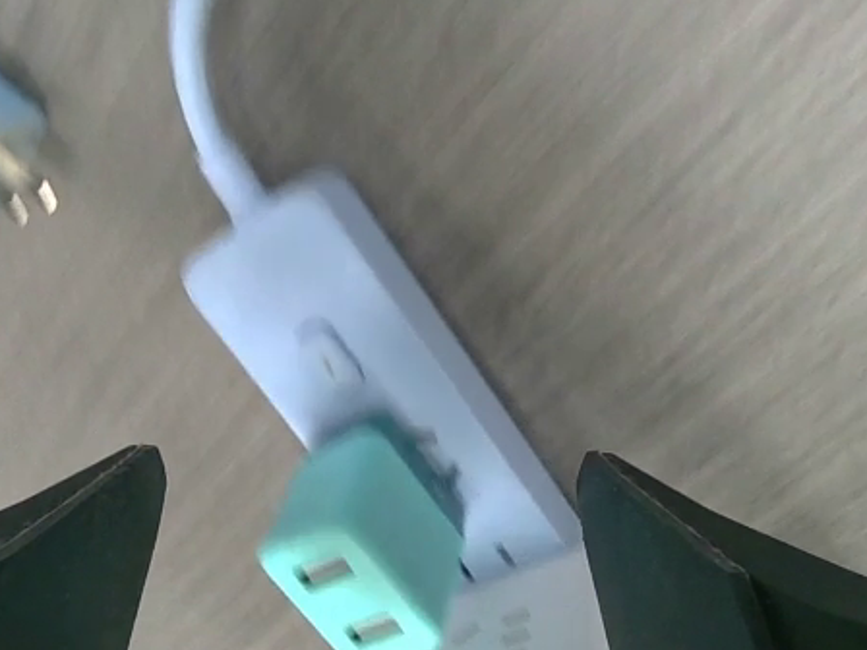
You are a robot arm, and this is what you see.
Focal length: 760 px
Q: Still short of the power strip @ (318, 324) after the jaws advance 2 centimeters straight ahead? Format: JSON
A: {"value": true}
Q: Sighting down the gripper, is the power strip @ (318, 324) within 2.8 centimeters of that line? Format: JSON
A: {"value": true}
